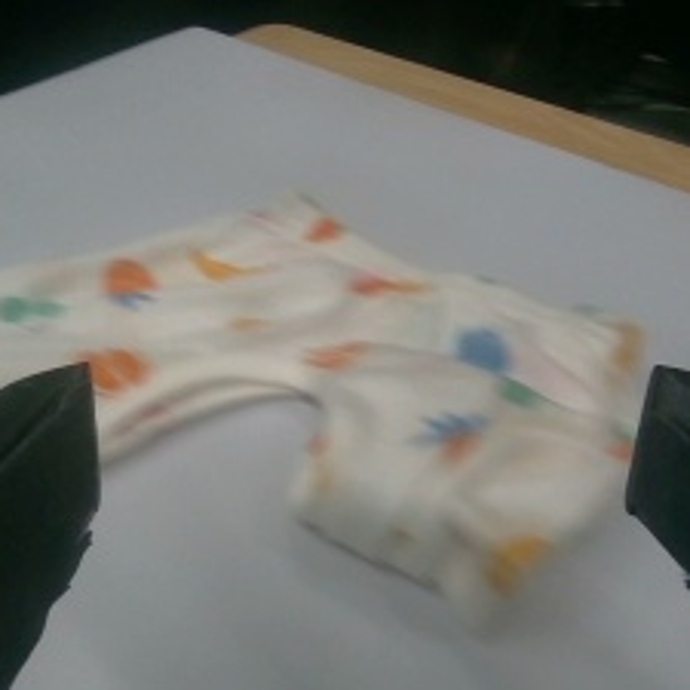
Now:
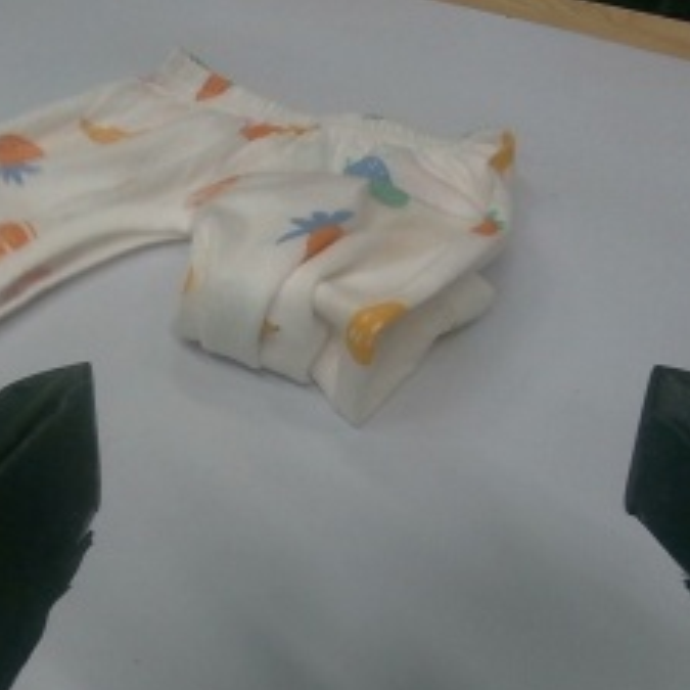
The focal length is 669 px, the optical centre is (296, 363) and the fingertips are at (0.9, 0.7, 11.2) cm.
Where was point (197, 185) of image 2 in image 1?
[313, 341]
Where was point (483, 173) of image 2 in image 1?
[603, 360]
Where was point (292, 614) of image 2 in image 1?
out of view
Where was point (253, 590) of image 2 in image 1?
out of view
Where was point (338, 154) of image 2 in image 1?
[453, 320]
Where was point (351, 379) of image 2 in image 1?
[483, 599]
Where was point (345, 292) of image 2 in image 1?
[481, 513]
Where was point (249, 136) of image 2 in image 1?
[363, 289]
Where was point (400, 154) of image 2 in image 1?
[516, 329]
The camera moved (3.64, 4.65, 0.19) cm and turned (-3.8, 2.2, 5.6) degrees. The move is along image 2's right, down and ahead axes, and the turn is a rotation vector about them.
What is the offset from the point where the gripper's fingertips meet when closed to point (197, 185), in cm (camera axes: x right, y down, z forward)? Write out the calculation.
Match in image 1: (313, 341)
Lens distortion: small
Corrected for the turn = (313, 341) rotated by (3.8, -2.2, -5.6) degrees = (283, 296)
Disparity in y = 296 - 185 = 111 px
Pixels from centre = 296 - 363 = -67 px
Depth = (focal length × move down - pixels from centre × move ahead) / disparity = (669 × 4.65 - (-67) × 0.19) / 111 = (3110.85 - (-12.73)) / 111 = 3123.58 / 111 = 28.1 cm
Right of the camera = (x - centre x) × depth / focal length = (197 - 296) × 28.1 / 669 = -4.2 cm
Down from the camera = (y - centre y) × depth / focal length = (185 - 363) × 28.1 / 669 = -7.5 cm
From the fingertips = (right, down, depth) - fingertips = (-4.2, -7.5, 28.1) - (0.9, 0.7, 11.2) = (-5.1, -8.2, 16.9) cm
Would closing now pinch that exact spot? no
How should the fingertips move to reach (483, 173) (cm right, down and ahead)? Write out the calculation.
Match in image 1: (603, 360)
Lens distortion: small
Corrected for the turn = (603, 360) rotated by (3.8, -2.2, -5.6) degrees = (570, 288)
Disparity in y = 288 - 173 = 115 px
Pixels from centre = 288 - 363 = -75 px
Depth = (focal length × move down - pixels from centre × move ahead) / disparity = (669 × 4.65 - (-75) × 0.19) / 115 = (3110.85 - (-14.25)) / 115 = 3125.1 / 115 = 27.2 cm
Right of the camera = (x - centre x) × depth / focal length = (483 - 296) × 27.2 / 669 = 7.6 cm
Down from the camera = (y - centre y) × depth / focal length = (173 - 363) × 27.2 / 669 = -7.7 cm
From the fingertips = (right, down, depth) - fingertips = (7.6, -7.7, 27.2) - (0.9, 0.7, 11.2) = (6.7, -8.4, 16.0) cm
Would closing now pinch that exact spot? no
